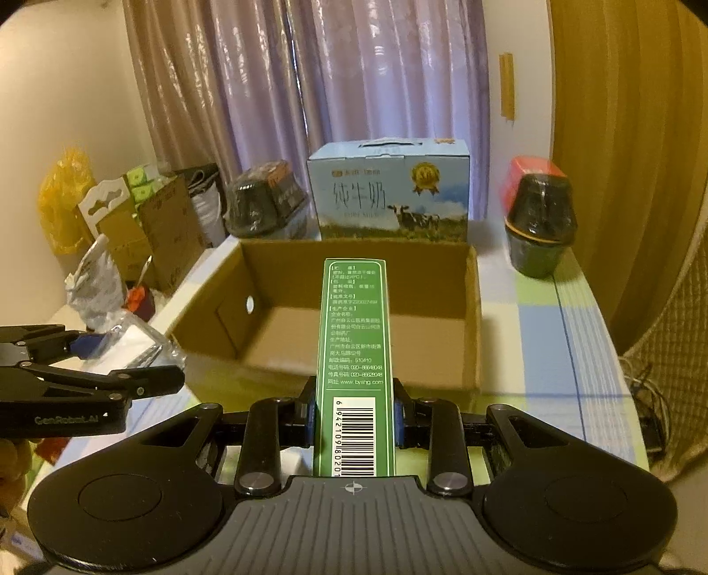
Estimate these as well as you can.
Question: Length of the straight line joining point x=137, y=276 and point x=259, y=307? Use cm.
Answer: 96.1 centimeters

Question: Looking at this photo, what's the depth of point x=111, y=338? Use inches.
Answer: 8.0 inches

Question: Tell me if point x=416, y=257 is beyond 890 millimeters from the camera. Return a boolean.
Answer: false

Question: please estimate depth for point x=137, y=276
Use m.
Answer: 1.160 meters

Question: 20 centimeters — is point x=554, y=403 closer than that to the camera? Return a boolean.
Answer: false

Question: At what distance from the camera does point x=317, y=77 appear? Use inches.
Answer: 48.7 inches

